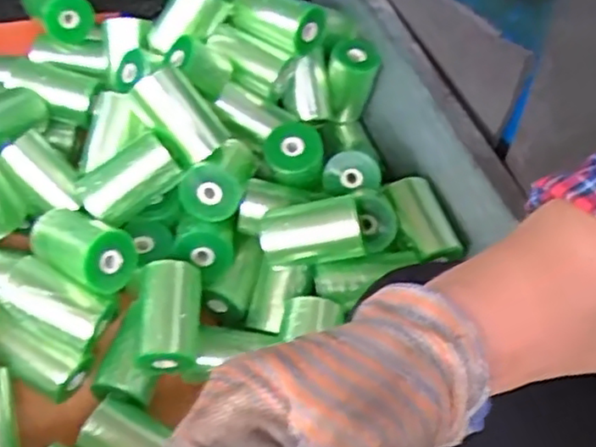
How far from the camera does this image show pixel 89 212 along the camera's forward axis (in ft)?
2.327

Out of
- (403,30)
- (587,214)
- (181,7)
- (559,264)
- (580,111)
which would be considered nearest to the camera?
(559,264)

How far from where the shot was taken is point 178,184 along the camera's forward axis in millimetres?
721

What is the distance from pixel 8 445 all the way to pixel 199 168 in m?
0.337

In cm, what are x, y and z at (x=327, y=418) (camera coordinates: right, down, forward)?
(0.9, 5.8, 19.5)

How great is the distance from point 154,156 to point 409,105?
0.329 metres

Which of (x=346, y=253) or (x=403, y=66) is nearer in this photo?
(x=346, y=253)

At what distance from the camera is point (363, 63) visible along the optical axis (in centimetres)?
87.5

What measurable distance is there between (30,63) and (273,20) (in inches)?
13.03

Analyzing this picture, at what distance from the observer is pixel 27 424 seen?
673mm

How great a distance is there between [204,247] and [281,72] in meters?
0.252

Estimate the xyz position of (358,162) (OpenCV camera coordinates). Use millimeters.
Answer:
(73, -76, 798)

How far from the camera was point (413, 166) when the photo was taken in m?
0.844

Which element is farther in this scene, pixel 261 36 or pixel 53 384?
pixel 261 36

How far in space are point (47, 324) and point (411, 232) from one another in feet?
1.373

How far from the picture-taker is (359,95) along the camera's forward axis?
0.914 metres

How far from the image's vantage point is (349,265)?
73.1cm

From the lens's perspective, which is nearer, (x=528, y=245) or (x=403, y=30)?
(x=528, y=245)

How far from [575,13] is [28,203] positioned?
0.614 metres

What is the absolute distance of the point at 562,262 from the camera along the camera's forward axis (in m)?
0.279

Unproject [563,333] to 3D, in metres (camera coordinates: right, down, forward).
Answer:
(0.109, 0.045, 0.272)

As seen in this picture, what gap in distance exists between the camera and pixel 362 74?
2.892 feet

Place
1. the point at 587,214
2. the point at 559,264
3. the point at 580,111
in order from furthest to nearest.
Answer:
the point at 580,111, the point at 587,214, the point at 559,264
